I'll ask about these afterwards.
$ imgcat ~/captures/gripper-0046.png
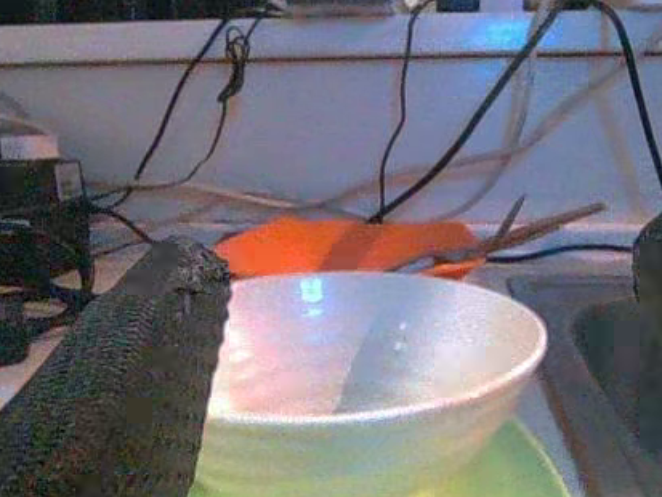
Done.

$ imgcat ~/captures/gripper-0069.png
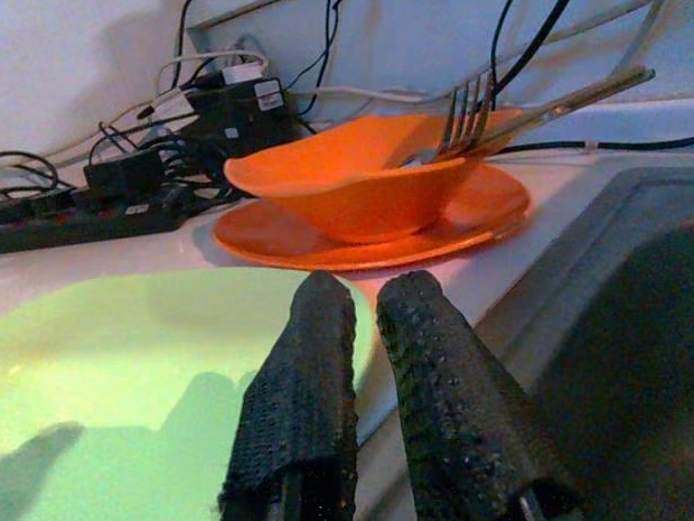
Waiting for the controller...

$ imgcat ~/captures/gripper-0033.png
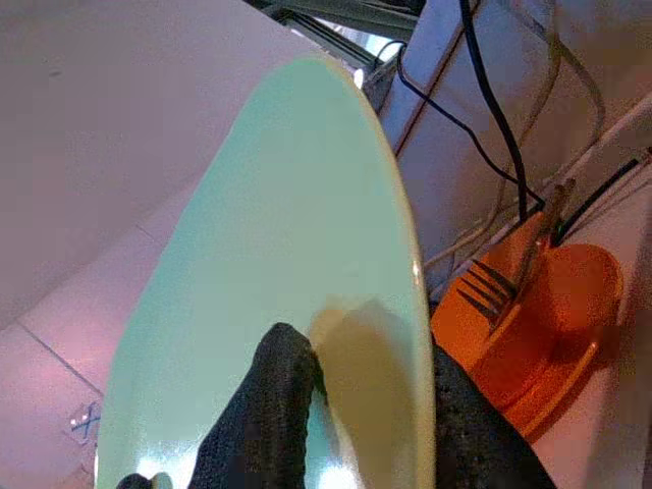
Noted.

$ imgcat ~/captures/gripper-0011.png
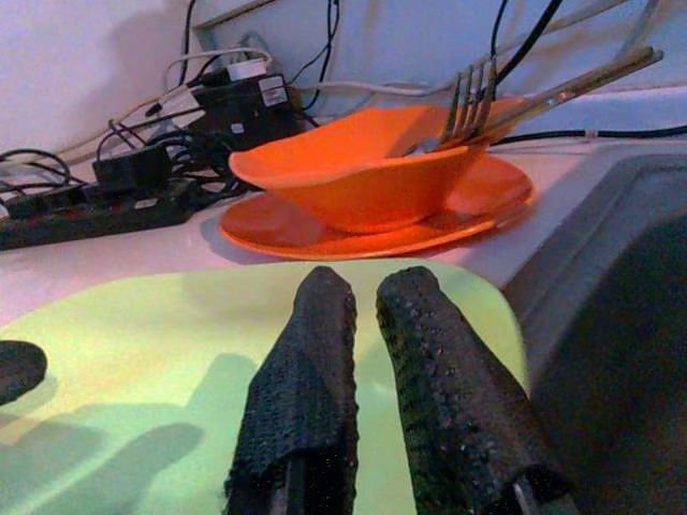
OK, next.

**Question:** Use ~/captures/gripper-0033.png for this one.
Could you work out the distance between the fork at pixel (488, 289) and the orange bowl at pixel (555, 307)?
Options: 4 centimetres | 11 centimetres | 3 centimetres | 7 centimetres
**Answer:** 7 centimetres

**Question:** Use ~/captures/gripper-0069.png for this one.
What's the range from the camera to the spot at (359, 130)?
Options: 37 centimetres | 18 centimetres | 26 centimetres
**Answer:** 37 centimetres

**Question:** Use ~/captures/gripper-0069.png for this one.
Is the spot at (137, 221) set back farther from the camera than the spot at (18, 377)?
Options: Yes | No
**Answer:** Yes

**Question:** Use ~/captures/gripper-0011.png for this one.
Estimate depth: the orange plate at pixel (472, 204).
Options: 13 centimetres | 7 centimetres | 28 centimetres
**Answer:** 28 centimetres

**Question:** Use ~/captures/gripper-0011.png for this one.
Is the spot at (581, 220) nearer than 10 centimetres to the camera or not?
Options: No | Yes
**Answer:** No

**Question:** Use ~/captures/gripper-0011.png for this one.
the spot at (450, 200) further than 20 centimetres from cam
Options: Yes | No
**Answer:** Yes

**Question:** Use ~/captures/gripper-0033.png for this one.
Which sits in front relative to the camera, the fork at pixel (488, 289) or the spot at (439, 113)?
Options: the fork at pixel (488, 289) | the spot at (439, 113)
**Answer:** the fork at pixel (488, 289)

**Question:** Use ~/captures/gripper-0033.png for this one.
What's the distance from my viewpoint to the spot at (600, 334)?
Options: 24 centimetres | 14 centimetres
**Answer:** 24 centimetres

